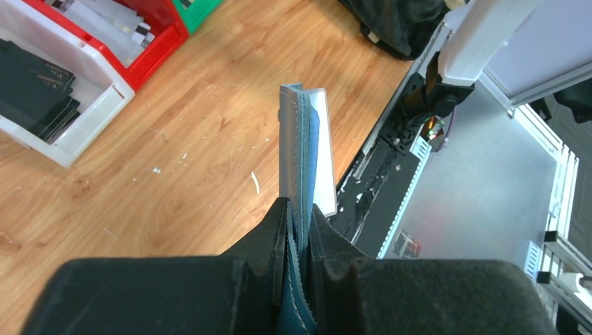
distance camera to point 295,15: 22.0 inches
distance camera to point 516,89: 30.2 inches
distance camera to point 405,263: 1.3 inches
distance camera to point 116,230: 14.3 inches
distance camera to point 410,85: 24.6 inches
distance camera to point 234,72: 18.9 inches
